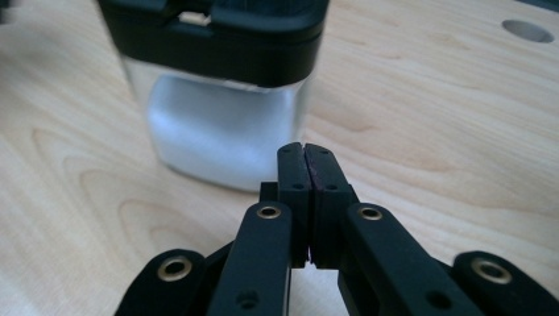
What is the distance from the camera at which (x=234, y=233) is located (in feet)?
0.425

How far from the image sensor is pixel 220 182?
0.142 meters

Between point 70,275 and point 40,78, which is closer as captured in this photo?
point 70,275

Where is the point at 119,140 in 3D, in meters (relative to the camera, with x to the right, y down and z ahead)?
(-0.089, -0.010, 0.159)

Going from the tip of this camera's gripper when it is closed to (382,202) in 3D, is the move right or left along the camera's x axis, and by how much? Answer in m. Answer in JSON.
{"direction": "right", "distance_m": 0.045}

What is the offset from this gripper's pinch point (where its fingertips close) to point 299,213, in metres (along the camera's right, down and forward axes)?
(-0.003, 0.009, -0.034)

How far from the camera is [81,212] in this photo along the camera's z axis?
0.425 feet

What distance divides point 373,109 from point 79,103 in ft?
0.615

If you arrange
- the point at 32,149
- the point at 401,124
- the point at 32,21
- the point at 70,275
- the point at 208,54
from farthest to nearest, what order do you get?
the point at 32,21
the point at 401,124
the point at 32,149
the point at 70,275
the point at 208,54

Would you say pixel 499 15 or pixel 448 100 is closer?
pixel 448 100

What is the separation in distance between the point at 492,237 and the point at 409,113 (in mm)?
90

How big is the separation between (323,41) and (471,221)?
179mm

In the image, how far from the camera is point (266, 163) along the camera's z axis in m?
0.118

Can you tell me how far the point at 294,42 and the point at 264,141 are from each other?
0.127ft

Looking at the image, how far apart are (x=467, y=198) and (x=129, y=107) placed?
0.663 feet

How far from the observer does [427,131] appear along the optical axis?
18.5 centimetres

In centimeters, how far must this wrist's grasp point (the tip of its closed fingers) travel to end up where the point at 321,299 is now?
5.1

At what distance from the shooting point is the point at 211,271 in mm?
61

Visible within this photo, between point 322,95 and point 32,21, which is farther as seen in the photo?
point 32,21

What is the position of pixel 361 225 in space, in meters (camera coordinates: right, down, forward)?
(0.019, 0.016, 0.067)

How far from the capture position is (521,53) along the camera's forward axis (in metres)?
0.265

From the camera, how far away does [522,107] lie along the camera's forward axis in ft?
0.690

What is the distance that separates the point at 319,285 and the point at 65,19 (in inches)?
11.18

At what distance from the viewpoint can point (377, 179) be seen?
15.6 centimetres

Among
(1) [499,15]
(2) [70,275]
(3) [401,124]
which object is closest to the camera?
(2) [70,275]

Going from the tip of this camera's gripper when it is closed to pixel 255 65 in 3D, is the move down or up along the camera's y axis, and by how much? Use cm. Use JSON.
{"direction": "up", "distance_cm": 3.5}

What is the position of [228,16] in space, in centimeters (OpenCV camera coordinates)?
(-1.4, -4.0, 8.0)
